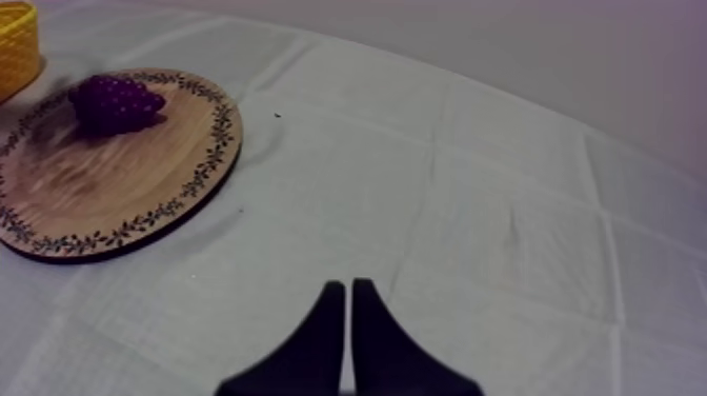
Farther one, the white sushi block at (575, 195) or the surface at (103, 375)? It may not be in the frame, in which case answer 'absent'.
absent
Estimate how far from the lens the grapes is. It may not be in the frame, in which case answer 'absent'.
About 0.326m.
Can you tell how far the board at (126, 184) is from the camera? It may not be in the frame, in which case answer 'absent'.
Close to 0.308m.
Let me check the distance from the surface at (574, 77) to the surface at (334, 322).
Close to 0.607m.
